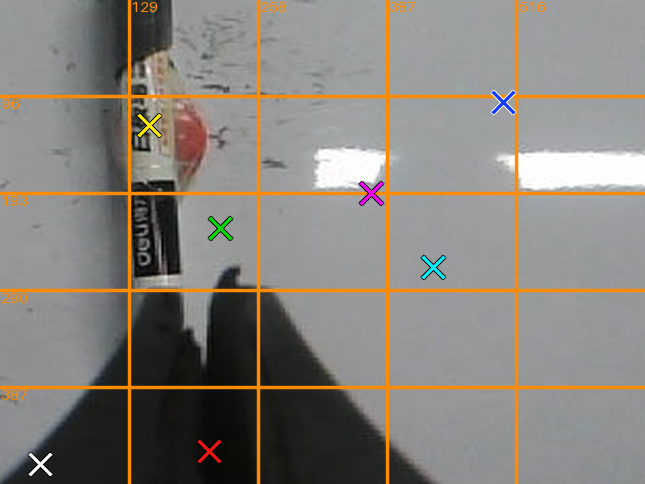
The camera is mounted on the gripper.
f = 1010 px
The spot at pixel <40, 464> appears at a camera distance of 8.3 cm.
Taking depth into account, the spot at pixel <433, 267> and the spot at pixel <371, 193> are 3.0 cm apart.
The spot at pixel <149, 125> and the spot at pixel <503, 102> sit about 11.4 cm from each other.
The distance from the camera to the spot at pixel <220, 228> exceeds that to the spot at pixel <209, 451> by 21.3 cm.
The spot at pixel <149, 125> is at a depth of 29.7 cm.
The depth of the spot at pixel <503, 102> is 33.0 cm.
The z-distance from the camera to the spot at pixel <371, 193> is 32.8 cm.
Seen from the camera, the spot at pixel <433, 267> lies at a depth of 32.9 cm.
